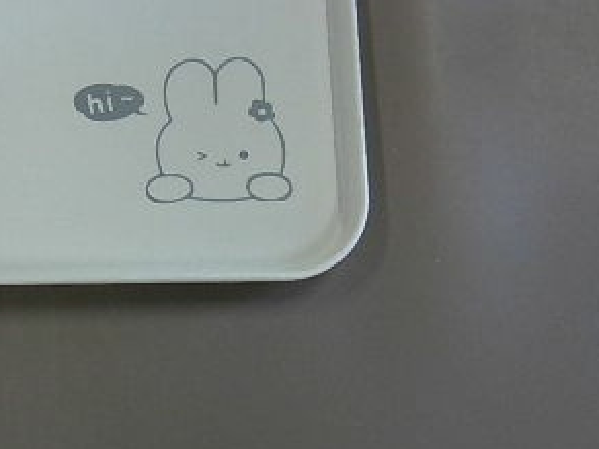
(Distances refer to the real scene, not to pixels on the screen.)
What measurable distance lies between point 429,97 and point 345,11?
2.00 inches

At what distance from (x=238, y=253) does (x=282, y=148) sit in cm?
4.9

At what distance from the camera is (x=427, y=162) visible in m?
0.41

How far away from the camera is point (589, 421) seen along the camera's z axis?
15.26 inches

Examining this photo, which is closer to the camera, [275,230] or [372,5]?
[275,230]

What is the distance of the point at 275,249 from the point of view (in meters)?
0.39

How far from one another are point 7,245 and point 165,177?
69 millimetres

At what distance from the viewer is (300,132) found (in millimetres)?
404

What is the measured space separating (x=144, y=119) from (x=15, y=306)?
93 millimetres

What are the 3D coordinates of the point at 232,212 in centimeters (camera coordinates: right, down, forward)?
(-2.7, -0.5, 39.0)

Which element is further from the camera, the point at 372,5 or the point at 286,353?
the point at 372,5

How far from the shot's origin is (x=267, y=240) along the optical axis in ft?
1.27

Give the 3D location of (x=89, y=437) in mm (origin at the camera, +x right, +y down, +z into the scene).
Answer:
(-81, 82, 357)

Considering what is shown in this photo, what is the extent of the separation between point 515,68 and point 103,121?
17.7 centimetres

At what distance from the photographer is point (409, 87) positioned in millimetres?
417

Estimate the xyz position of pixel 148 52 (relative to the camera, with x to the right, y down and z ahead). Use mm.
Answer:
(-63, -72, 404)

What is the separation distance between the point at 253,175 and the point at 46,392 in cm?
12.1

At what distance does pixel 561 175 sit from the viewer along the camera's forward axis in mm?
415

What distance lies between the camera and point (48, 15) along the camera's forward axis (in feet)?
1.32

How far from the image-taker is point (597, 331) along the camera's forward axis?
1.308ft
